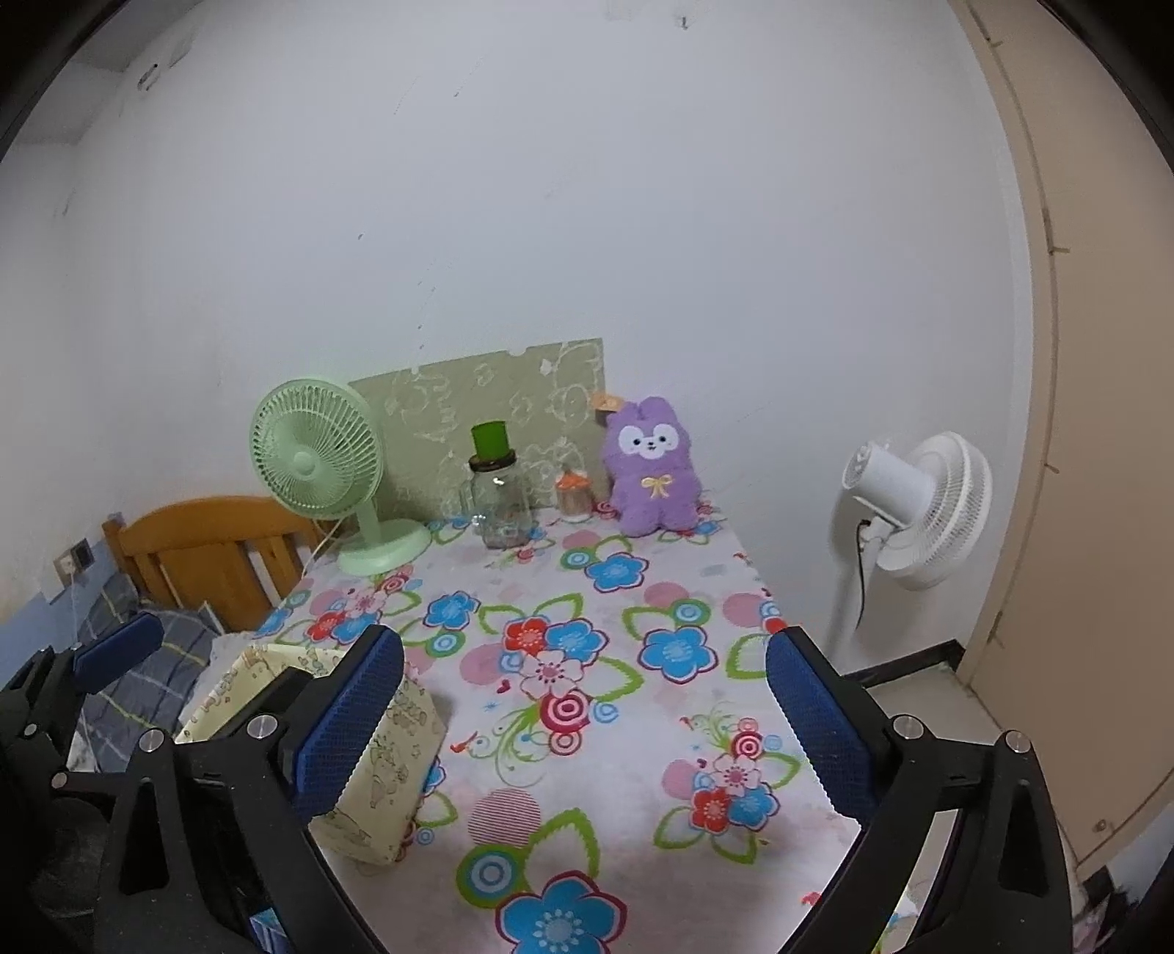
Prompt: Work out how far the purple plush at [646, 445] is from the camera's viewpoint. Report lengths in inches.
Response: 26.4 inches.

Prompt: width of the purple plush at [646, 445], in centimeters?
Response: 12.5 centimeters.

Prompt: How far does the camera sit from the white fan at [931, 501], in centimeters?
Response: 58.6 centimeters.

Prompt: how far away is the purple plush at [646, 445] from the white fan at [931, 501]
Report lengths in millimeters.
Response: 496 millimeters.

